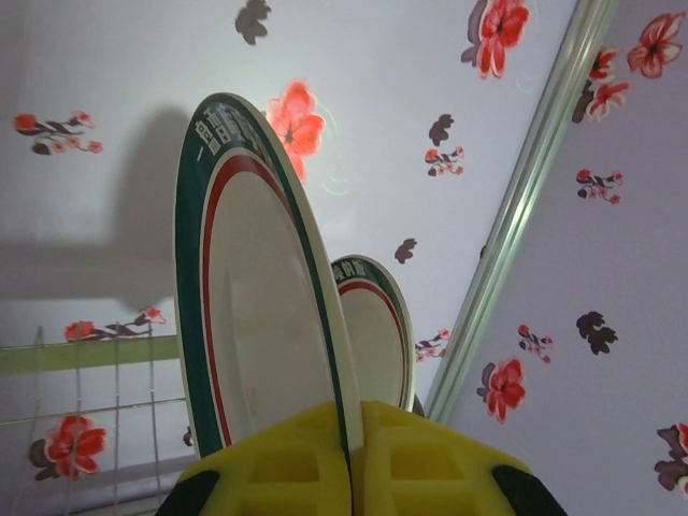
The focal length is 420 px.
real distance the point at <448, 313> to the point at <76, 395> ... 22 inches
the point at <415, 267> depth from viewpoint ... 25 inches
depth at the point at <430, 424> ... 3 inches
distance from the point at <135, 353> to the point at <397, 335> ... 10 inches
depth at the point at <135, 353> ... 16 inches
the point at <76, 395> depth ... 20 inches
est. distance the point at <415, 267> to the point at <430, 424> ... 23 inches
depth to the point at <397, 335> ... 12 inches
